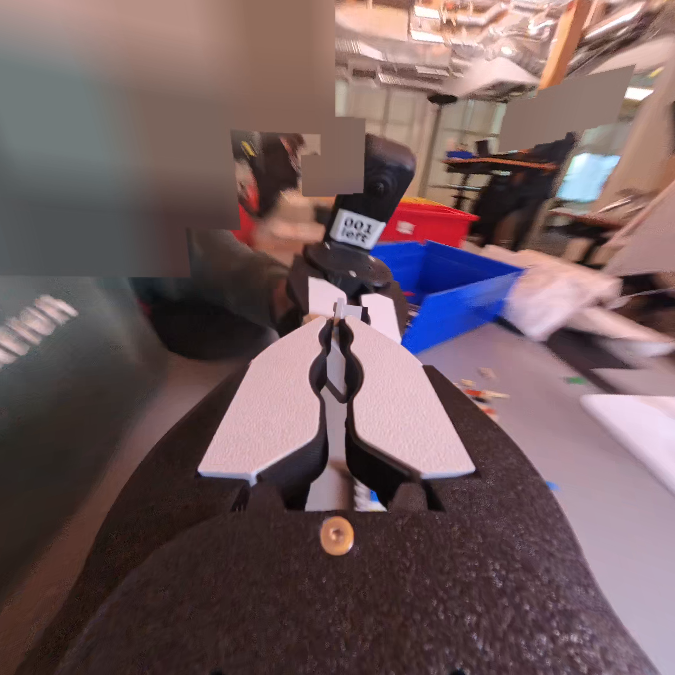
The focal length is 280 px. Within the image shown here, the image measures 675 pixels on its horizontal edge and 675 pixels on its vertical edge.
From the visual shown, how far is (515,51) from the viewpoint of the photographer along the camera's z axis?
4.071 meters

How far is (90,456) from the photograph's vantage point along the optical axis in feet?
0.633

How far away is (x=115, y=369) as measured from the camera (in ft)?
0.714

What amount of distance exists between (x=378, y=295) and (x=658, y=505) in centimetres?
30.1

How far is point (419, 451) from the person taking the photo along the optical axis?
0.223 ft

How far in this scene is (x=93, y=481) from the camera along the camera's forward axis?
20.0 centimetres

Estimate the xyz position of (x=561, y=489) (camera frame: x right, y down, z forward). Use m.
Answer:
(0.193, 0.131, 0.244)

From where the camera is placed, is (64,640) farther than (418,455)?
No

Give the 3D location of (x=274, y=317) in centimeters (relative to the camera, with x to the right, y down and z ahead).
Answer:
(-6.9, -2.2, 31.1)

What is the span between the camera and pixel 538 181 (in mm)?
2994

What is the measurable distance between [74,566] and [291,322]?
194mm

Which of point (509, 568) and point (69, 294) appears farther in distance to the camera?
point (69, 294)

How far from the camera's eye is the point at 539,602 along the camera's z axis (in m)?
0.042

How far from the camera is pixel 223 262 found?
0.350m

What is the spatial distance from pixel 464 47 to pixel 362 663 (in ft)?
20.927

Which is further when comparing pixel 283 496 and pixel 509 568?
pixel 283 496

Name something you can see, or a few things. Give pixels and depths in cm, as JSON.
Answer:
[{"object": "red bin", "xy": [431, 223], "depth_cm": 89.8}, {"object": "grey plate", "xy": [336, 365], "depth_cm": 14.6}, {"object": "white board", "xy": [639, 420], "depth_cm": 32.5}]

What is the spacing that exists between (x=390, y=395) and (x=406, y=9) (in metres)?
6.037
